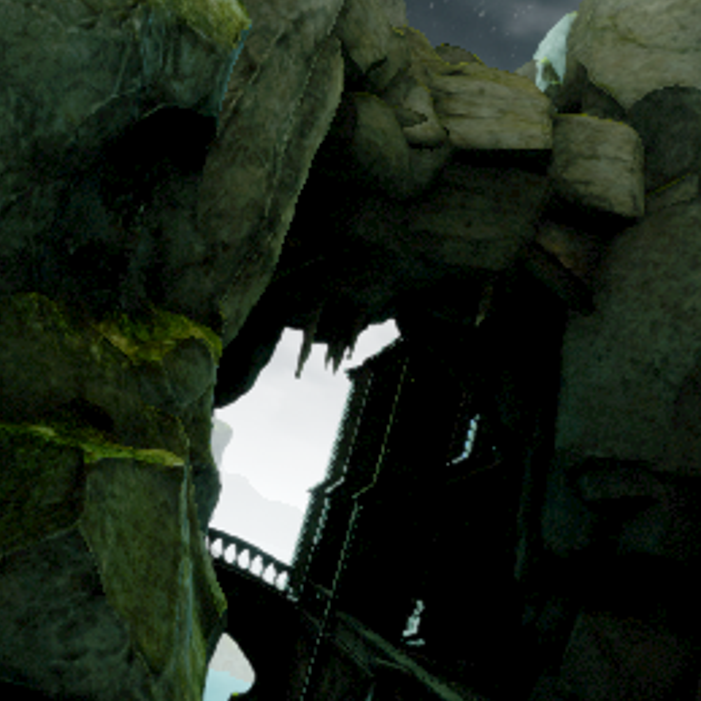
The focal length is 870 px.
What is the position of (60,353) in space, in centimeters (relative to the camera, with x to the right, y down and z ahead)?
(-187, 1, 531)

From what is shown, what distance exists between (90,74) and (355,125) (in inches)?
557

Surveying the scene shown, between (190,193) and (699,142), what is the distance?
18.6m

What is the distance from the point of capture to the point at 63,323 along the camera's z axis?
549 centimetres

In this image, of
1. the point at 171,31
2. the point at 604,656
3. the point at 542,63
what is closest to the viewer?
the point at 171,31

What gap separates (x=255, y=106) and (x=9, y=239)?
4746mm

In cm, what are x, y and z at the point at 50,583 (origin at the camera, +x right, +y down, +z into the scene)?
(-136, 103, 378)

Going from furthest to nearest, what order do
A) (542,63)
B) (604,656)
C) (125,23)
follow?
(542,63)
(604,656)
(125,23)

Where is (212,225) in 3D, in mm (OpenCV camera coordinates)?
(-1541, -1373, 9223)

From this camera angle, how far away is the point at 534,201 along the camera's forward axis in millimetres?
21845

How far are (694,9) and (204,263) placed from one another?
69.7 ft

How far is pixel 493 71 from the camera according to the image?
2208 centimetres

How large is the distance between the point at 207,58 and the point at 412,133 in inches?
589

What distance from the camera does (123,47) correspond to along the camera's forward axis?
503 cm

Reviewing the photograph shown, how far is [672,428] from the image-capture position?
2075 centimetres

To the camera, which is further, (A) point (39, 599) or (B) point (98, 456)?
(B) point (98, 456)

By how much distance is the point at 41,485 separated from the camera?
3.98 m

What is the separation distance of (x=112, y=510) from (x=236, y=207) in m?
5.71

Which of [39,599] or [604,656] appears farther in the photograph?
[604,656]

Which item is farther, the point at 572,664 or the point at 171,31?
the point at 572,664

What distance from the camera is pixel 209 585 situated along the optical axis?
588cm

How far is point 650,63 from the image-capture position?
77.7ft

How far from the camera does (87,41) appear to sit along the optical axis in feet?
15.9
